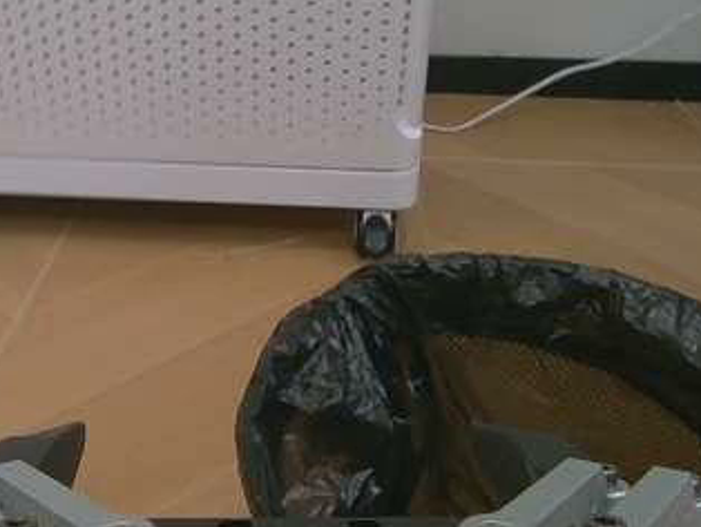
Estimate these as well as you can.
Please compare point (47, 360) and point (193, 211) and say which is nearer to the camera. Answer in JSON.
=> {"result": "point (47, 360)"}
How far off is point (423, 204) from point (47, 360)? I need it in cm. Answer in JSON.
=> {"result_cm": 47.8}
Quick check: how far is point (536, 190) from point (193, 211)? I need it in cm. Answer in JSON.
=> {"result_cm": 41.3}
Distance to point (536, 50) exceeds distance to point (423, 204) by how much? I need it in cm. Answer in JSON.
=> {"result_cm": 27.5}
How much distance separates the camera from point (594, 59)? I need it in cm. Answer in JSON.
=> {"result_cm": 132.4}
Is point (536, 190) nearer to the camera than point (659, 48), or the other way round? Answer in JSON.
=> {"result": "point (536, 190)"}
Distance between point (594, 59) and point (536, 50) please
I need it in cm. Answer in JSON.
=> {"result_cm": 8.4}
